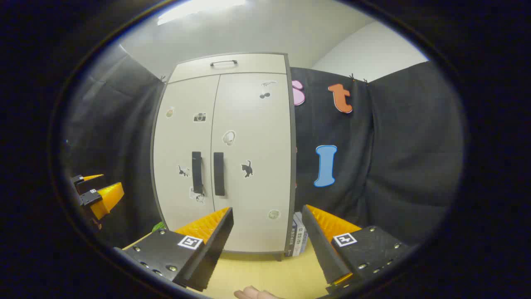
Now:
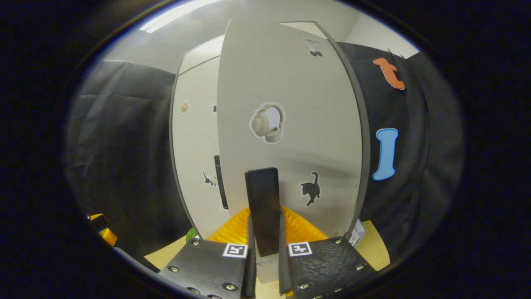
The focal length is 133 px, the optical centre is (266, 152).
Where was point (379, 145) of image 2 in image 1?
[318, 158]
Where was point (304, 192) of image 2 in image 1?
[244, 171]
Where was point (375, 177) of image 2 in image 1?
[315, 184]
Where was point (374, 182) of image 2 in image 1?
[315, 188]
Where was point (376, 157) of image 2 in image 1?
[316, 168]
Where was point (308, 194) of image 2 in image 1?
[246, 172]
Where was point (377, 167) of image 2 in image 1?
[317, 176]
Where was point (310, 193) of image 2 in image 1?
[247, 172]
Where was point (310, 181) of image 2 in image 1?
[247, 165]
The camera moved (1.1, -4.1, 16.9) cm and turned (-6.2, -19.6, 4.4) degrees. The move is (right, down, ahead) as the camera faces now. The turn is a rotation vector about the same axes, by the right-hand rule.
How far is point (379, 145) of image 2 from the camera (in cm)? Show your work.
In image 1: (318, 158)
Lens distortion: too large to triangulate
Depth by eye ≈ 50.5 cm
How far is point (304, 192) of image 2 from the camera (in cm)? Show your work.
In image 1: (244, 171)
Lens distortion: too large to triangulate
Depth by eye ≈ 15.6 cm
